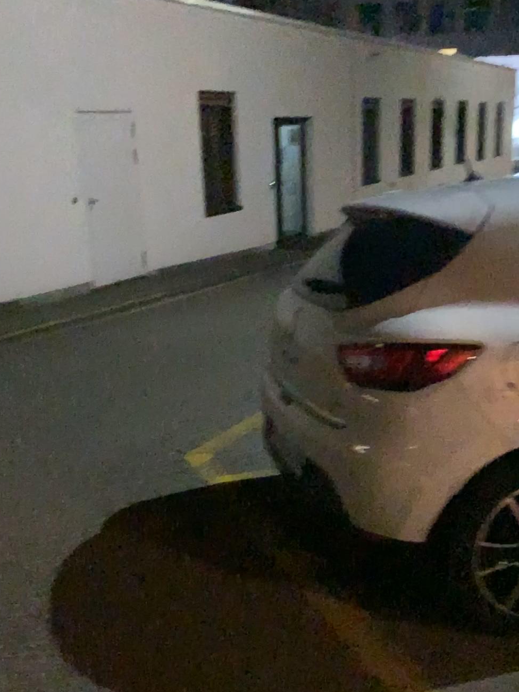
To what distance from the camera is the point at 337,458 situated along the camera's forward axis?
2.91 meters

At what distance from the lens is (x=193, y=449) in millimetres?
4501

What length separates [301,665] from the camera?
8.25 ft

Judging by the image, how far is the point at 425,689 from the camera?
235 cm

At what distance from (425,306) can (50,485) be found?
2.31 m

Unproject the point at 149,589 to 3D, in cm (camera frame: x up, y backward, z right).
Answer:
(-89, -305, -40)

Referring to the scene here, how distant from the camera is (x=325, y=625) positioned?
2724mm

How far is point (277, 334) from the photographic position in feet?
11.6

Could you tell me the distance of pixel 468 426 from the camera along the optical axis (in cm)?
241

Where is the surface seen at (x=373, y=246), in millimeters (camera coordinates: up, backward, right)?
(338, -2899, 388)

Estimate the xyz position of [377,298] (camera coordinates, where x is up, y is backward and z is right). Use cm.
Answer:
(15, -276, 38)

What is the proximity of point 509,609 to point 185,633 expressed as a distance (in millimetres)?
1035

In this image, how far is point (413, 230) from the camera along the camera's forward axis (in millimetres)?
2804

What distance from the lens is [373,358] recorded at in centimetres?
267
